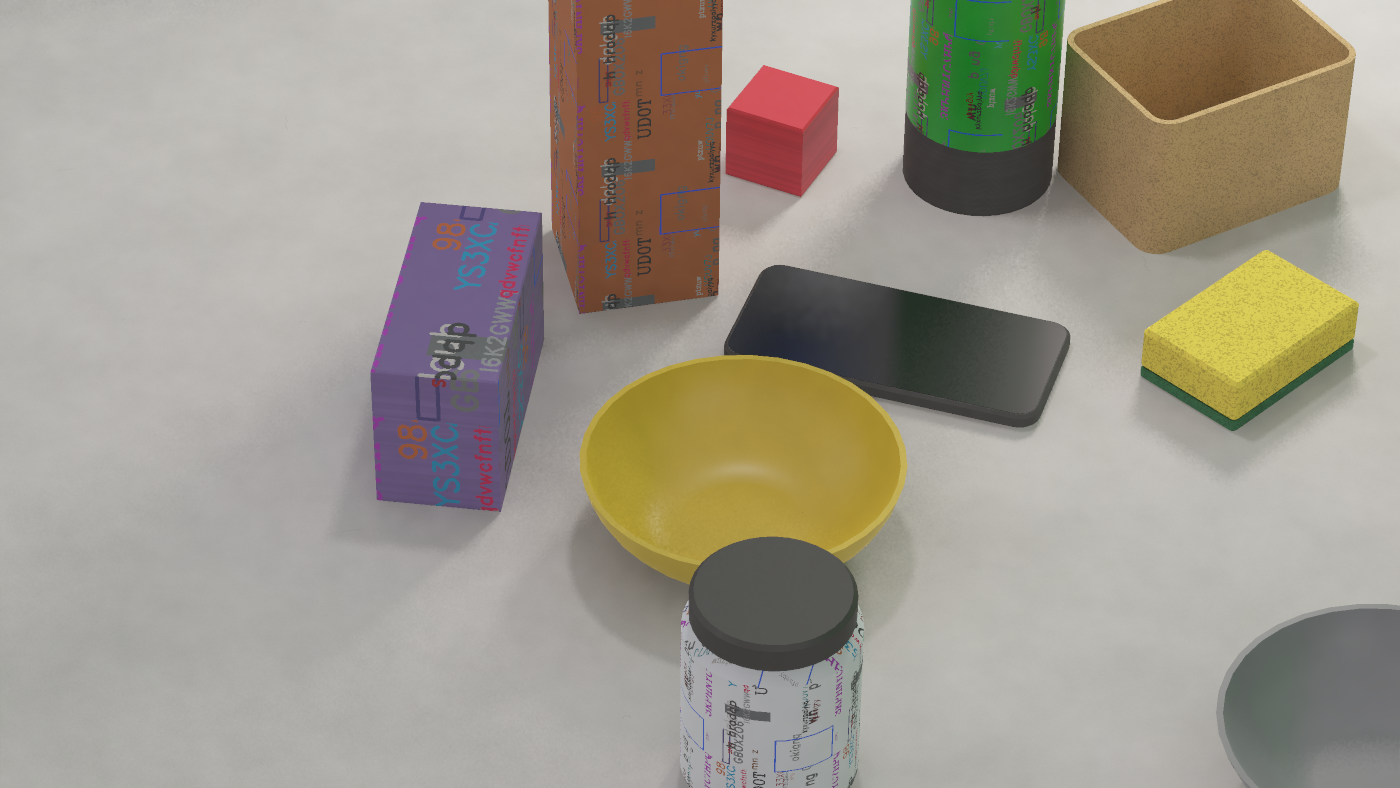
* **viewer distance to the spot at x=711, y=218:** 2.14m
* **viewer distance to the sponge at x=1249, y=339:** 2.10m
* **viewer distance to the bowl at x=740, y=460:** 2.07m
